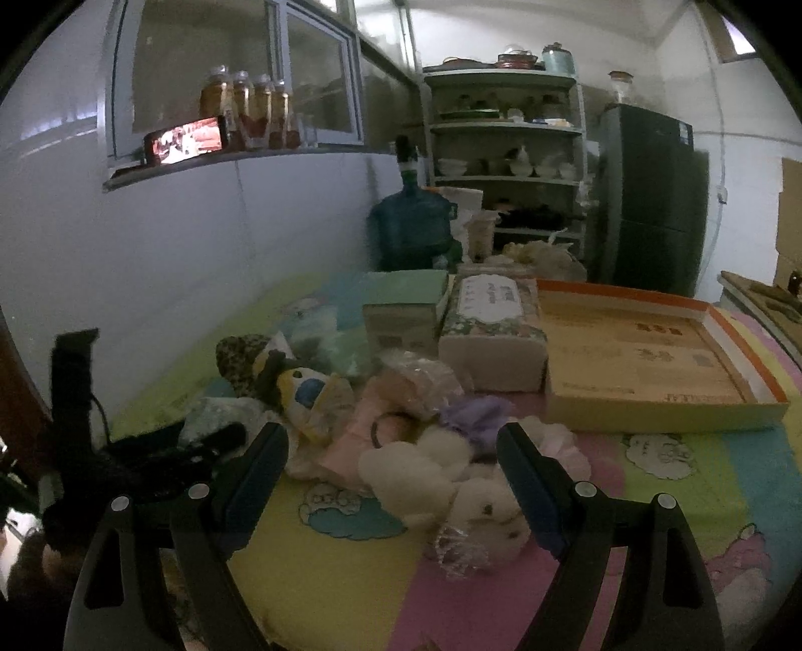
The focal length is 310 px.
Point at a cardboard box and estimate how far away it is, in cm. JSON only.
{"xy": [405, 304], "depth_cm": 25.5}
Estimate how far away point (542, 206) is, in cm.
179.5
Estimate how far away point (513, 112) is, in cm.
152.9
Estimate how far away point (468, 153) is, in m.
1.785
